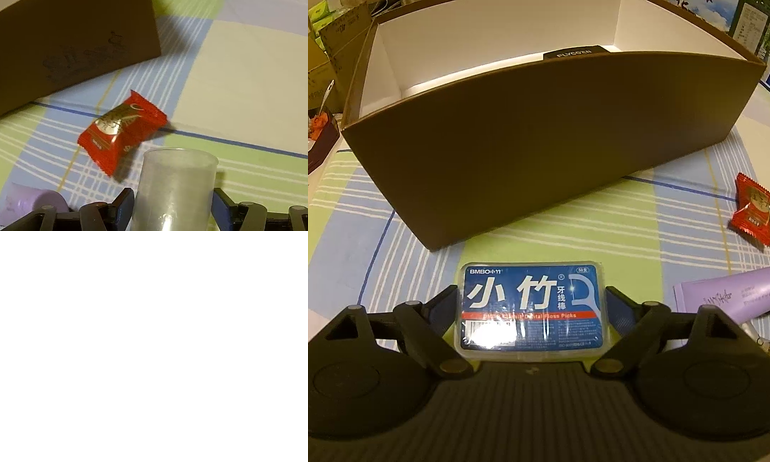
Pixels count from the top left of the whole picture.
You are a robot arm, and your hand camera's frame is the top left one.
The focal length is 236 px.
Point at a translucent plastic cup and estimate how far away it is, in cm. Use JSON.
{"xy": [174, 202], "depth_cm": 12.0}
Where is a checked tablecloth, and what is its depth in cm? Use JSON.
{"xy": [267, 70], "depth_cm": 22.4}
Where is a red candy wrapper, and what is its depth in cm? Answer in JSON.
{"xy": [123, 133], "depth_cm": 18.0}
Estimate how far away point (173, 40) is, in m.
0.264
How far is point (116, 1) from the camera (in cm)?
17.9
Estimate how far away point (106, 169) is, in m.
0.175
